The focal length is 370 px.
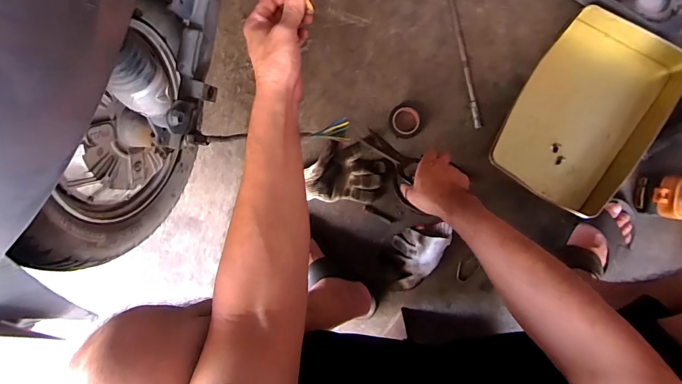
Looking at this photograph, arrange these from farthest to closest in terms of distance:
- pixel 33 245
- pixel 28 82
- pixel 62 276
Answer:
pixel 62 276, pixel 33 245, pixel 28 82

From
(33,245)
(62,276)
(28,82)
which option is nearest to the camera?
(28,82)

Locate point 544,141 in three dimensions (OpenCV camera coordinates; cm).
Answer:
(37.2, -9.3, 67.5)

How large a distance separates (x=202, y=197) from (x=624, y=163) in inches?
30.66

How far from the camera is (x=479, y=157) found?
0.687m

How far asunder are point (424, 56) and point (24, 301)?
667 mm

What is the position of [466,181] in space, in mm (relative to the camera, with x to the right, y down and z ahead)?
(194, -17, 573)

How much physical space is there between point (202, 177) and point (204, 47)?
13.14 inches

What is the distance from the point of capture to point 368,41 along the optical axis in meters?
0.698

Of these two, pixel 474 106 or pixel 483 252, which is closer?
pixel 483 252

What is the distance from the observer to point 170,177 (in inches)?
24.27

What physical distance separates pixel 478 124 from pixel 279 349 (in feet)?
1.731

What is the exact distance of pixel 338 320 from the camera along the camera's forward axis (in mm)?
598

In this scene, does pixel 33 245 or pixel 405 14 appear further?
pixel 405 14

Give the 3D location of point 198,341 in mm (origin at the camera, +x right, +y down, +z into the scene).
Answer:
(-134, 140, 347)

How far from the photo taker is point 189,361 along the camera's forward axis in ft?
1.077

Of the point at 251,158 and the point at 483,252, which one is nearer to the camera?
the point at 251,158

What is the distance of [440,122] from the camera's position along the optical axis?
2.266 feet

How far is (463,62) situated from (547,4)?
0.176 metres

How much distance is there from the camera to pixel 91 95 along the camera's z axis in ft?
0.965

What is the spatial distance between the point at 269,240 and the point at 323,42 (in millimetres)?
470

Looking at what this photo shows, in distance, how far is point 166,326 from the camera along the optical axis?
0.342 m

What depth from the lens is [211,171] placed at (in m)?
0.753
